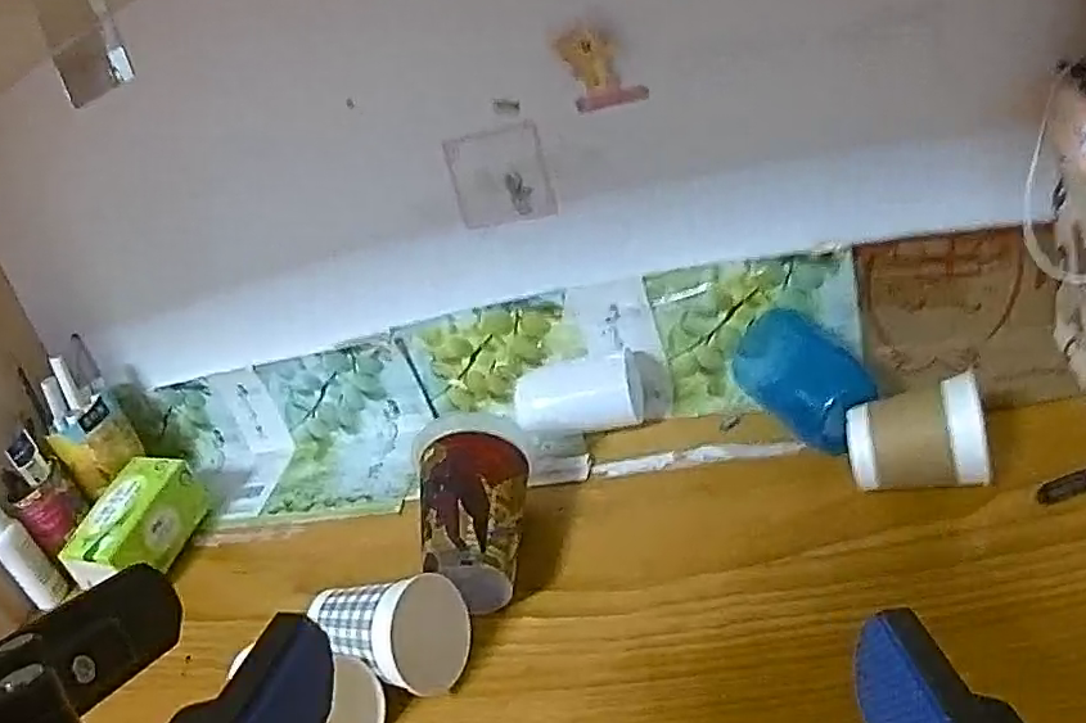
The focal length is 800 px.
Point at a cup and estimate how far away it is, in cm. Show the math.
Location: (473, 460)
Edge pixels: (472, 414), (472, 613)
Size in the image = 613 - 414 = 199 px
Actual size ≈ 13.1 cm
Distance from the camera = focal length * actual size / size in the image = 800 * 13.1 / 199 = 52.7 cm
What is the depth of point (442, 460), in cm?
50.8
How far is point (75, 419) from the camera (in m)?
0.632
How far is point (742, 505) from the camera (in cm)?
50.8
